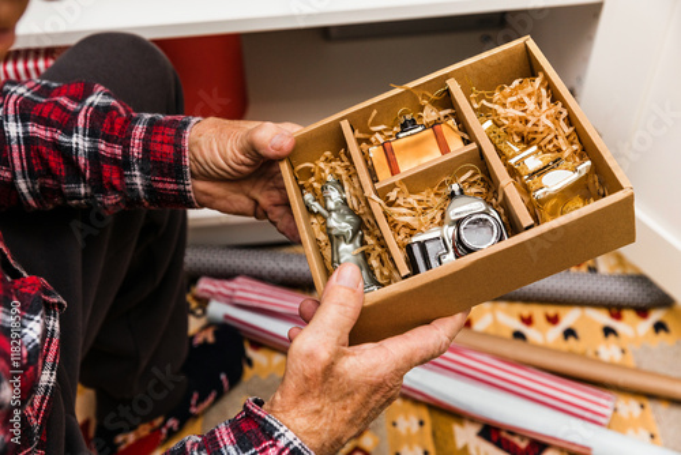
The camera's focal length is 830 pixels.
Q: Determine whether the small metal ornament at <342, 229> is narrower than 1 cm. (yes/no)
A: No
Q: Is the cardboard box's width bigger than 50 cm? (yes/no)
A: No
Q: Before I go further, how long is the vintage camera ornament at <456, 233>? No need to be exact.
A: 7 cm
